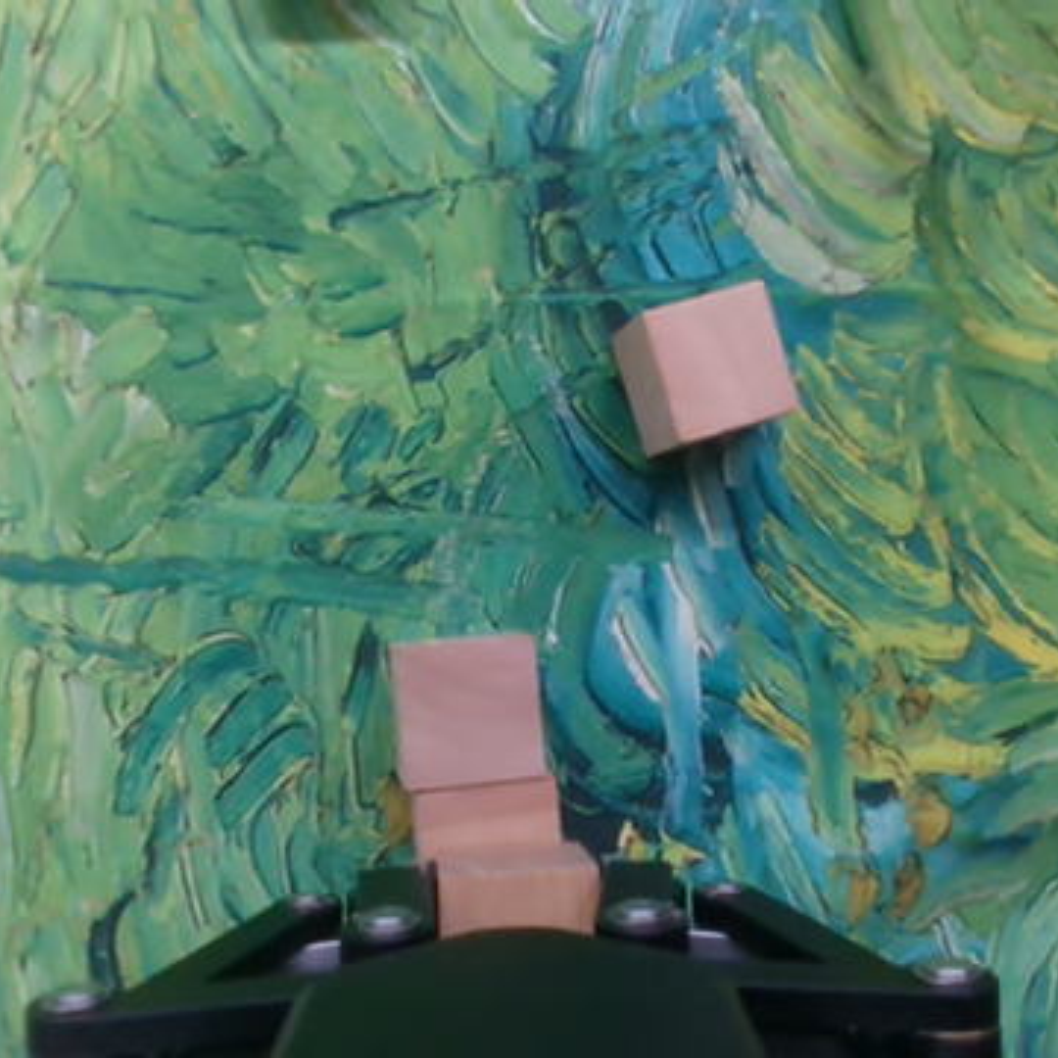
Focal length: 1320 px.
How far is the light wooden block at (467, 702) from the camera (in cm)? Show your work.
Real size ≈ 3.1 cm
Opposite edges: (462, 638), (475, 787)
Apparent size = √((475 - 462)² + (787 - 638)²) = 150 px
Distance = focal length · real size / apparent size = 1320 · 3.1 / 150 = 27.3 cm
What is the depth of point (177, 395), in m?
0.300
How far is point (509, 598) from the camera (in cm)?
30.9
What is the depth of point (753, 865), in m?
0.310
